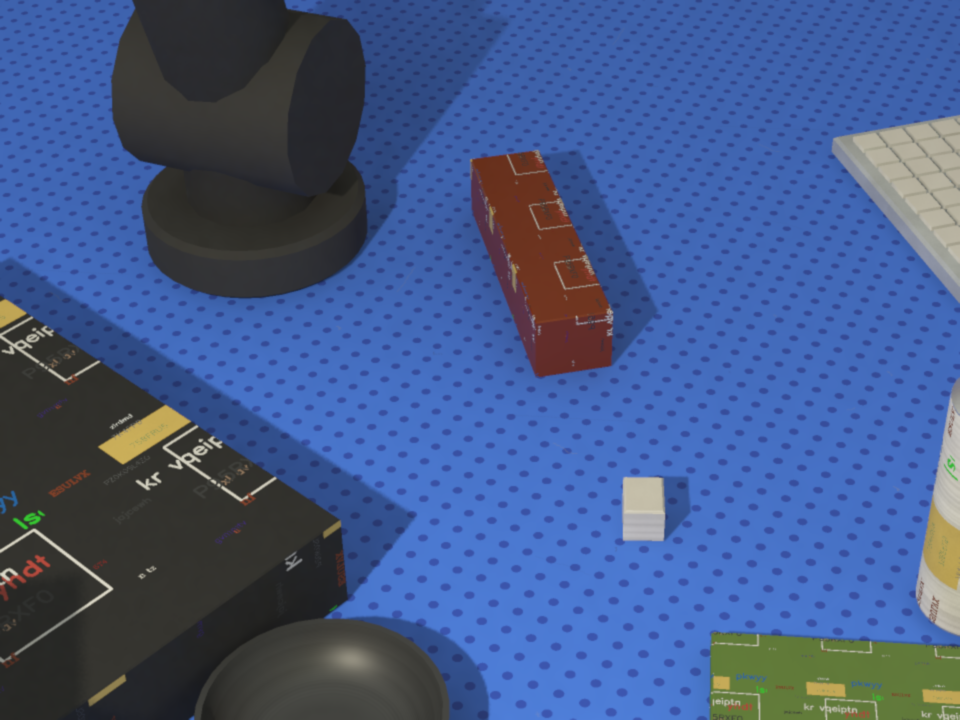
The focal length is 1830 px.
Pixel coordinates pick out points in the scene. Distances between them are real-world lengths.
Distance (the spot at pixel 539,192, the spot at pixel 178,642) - 416 mm.
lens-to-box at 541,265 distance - 1061 mm.
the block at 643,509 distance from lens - 925 mm.
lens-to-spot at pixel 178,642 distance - 820 mm.
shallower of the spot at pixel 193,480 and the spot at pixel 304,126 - The spot at pixel 193,480.
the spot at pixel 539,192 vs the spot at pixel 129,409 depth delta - 180 mm.
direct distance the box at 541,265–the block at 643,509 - 194 mm.
